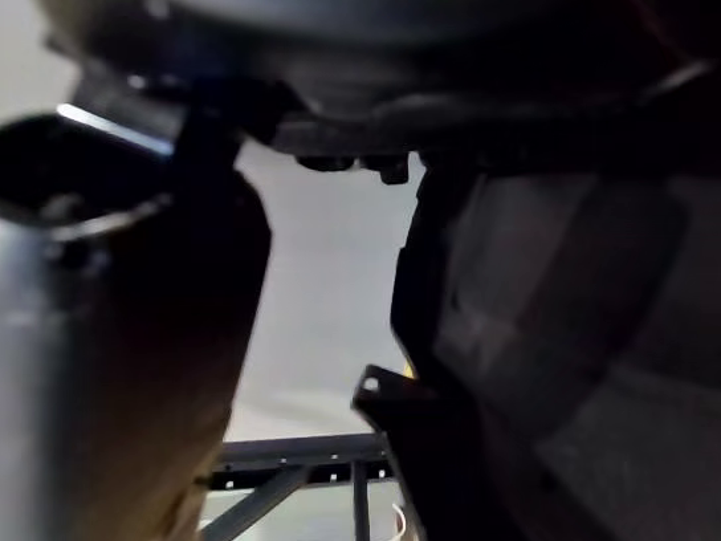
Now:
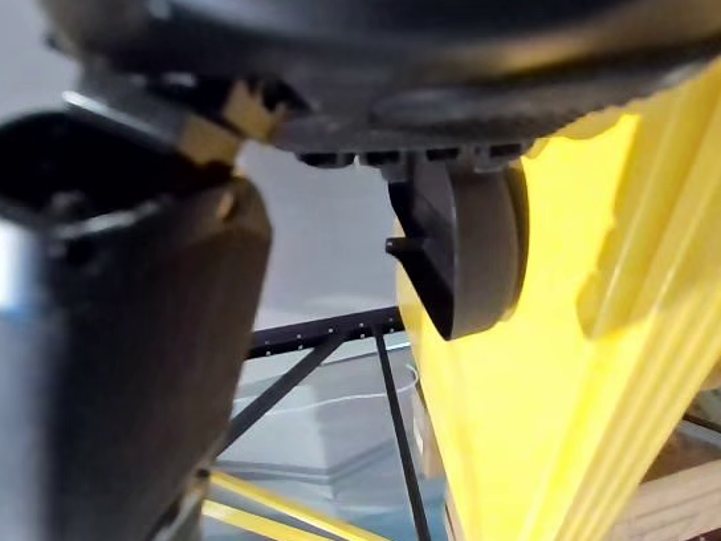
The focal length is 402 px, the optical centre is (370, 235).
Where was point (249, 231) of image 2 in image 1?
on the gripper
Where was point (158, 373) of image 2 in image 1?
on the gripper
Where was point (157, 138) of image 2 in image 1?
moved
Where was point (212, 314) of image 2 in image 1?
on the gripper
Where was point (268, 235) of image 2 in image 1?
on the gripper
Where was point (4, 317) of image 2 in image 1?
moved
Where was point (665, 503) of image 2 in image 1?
out of view
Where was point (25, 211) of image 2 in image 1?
on the gripper
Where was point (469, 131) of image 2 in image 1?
on the gripper
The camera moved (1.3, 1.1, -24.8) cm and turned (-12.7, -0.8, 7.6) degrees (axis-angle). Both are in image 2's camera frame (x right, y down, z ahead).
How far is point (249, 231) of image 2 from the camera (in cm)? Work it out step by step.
In image 1: it moves with the camera, so can't triangulate
Estimated depth ≈ 6.2 cm
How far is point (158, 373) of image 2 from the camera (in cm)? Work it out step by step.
In image 1: it moves with the camera, so can't triangulate
Estimated depth ≈ 5.3 cm
